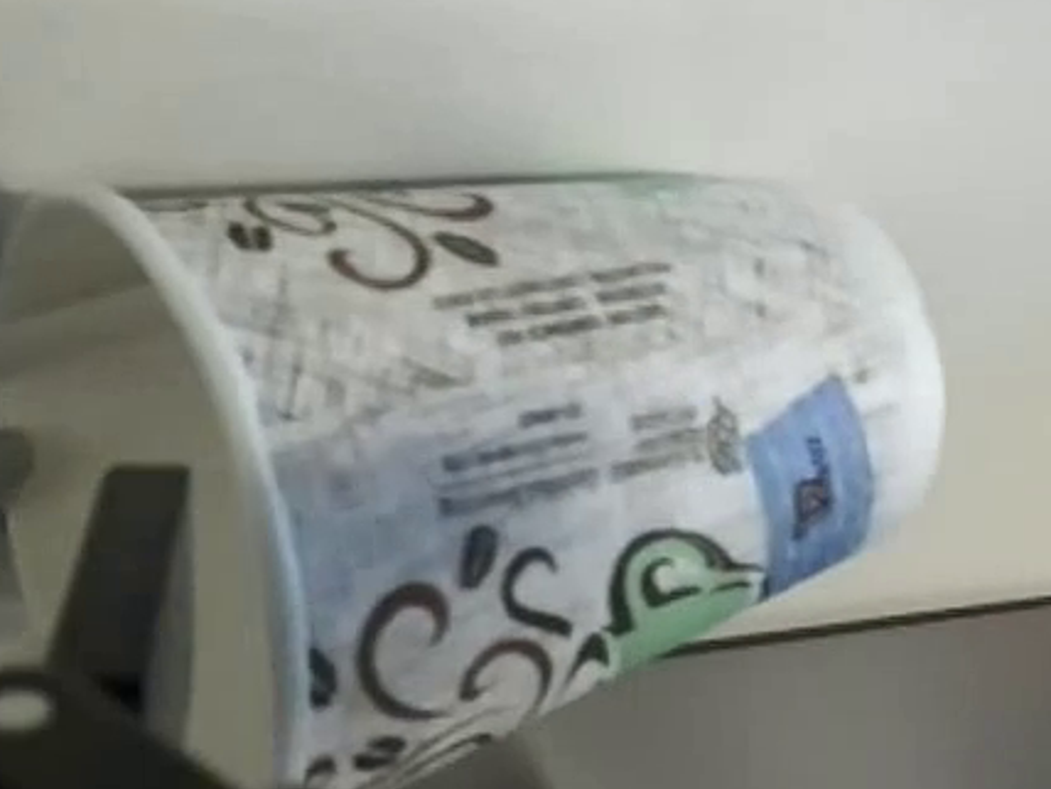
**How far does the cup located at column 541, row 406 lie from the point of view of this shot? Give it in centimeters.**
21.5 cm

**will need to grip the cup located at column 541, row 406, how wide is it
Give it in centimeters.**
7.2 cm

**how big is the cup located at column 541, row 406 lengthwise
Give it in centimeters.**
13.2 cm

